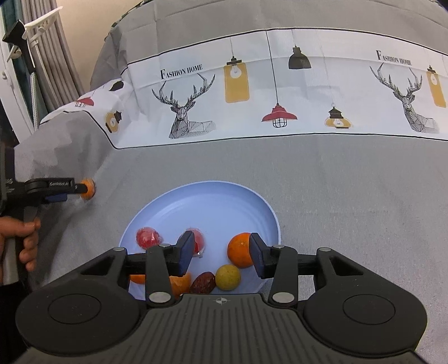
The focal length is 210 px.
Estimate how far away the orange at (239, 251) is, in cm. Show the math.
Real size ≈ 3.6 cm
Edges: (237, 234), (241, 268)
Apparent size = √((241 - 237)² + (268 - 234)²) = 34 px
Distance from the camera = focal length × real size / apparent size = 210 × 3.6 / 34 = 22.2 cm
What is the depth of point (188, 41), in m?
0.479
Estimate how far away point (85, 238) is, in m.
0.292
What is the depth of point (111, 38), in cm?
54.0
